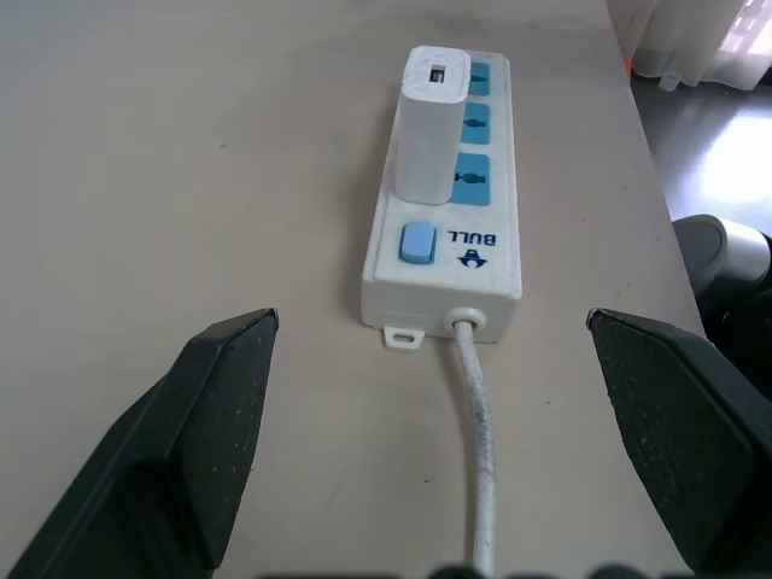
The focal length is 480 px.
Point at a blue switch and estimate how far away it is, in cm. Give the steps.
Location: (419, 235)
Endpoints: (401, 243), (434, 243)
Size in the image = 434 − 401 = 33 px
Actual size ≈ 1.2 cm
Depth = focal length × actual size ÷ size in the image = 480 × 1.2 ÷ 33 = 17.5 cm
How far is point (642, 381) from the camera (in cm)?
8.2
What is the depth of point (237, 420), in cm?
7.7
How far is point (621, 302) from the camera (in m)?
0.203
